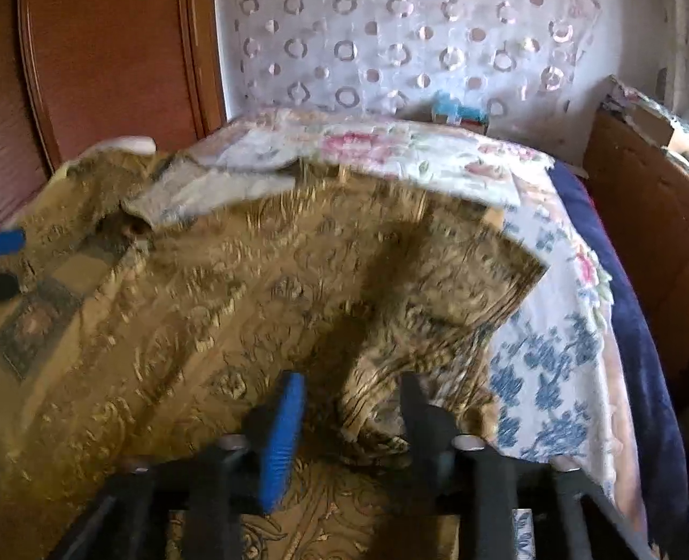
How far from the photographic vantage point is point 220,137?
1089 millimetres

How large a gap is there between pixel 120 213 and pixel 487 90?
1.98 meters

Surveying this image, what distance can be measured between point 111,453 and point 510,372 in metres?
0.25

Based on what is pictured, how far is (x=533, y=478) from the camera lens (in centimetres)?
6.5

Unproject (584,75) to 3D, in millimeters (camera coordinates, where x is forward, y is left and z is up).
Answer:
(1284, -1408, 1244)

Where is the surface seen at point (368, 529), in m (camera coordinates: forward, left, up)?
(0.123, -0.011, -0.117)

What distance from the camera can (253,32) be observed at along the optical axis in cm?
162.6

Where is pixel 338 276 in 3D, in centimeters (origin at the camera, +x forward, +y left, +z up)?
(24.4, 0.4, 0.3)

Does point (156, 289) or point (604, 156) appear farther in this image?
point (604, 156)

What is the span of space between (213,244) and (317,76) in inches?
77.22

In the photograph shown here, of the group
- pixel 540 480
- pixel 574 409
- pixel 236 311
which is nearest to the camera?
pixel 540 480

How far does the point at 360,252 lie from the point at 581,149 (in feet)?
7.12

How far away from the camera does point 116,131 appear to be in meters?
0.79

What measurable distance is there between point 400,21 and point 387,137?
3.286 feet

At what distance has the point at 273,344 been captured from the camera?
0.671 feet

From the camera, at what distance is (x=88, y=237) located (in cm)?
28.7

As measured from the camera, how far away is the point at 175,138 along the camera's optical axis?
1064mm

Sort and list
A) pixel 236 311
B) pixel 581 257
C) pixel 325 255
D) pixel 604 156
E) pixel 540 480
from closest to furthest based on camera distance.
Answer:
pixel 540 480 < pixel 236 311 < pixel 325 255 < pixel 581 257 < pixel 604 156

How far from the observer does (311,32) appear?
5.181ft

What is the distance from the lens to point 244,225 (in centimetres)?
28.2

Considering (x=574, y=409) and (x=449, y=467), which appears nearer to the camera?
(x=449, y=467)

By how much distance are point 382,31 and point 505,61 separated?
727 mm

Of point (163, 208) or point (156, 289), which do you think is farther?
point (163, 208)
